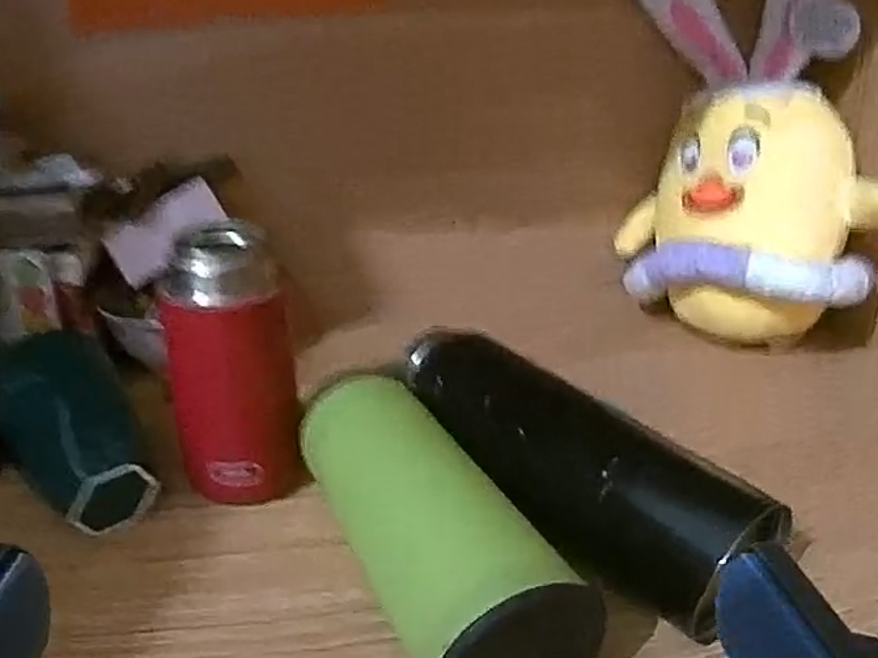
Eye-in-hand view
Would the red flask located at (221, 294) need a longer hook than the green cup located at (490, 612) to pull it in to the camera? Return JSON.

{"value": "yes"}

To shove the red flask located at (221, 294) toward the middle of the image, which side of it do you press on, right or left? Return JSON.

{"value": "left"}

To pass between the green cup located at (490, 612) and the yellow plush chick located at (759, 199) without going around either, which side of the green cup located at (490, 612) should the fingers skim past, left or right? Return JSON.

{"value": "right"}

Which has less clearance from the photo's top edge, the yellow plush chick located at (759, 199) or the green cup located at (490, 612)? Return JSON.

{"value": "the yellow plush chick"}

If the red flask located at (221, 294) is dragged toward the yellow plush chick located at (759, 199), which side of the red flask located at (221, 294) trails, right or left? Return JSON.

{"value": "left"}

